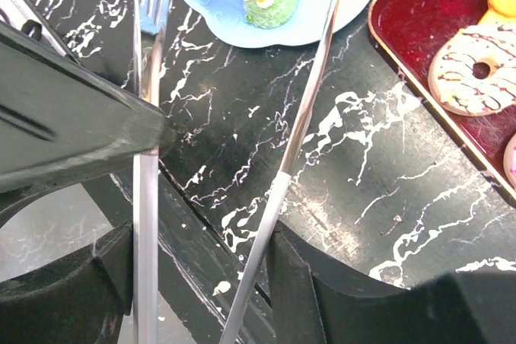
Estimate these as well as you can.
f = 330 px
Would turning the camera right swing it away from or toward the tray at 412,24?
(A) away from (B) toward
B
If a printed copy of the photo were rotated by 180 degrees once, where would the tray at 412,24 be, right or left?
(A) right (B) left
B
